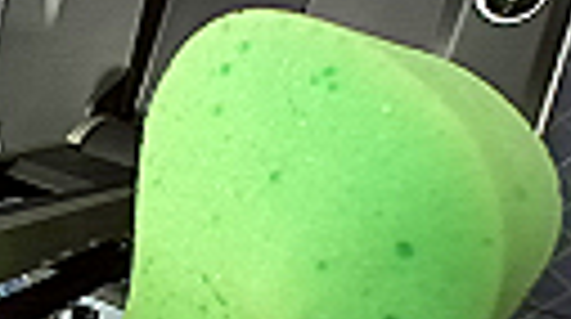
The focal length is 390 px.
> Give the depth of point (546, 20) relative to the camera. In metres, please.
0.359 m
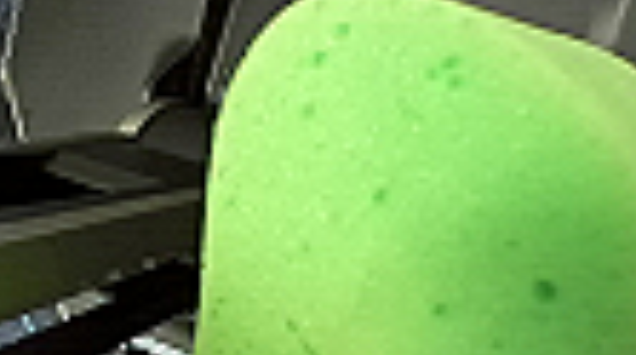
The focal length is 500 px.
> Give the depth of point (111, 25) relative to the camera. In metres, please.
0.498 m
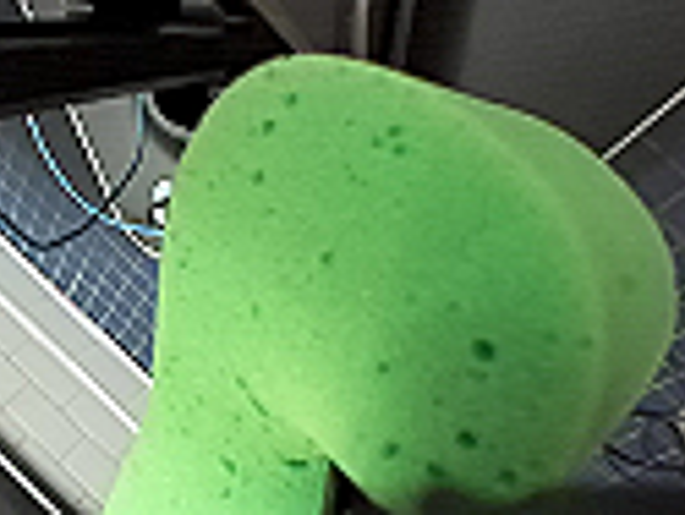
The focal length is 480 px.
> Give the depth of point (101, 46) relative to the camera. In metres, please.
0.161 m
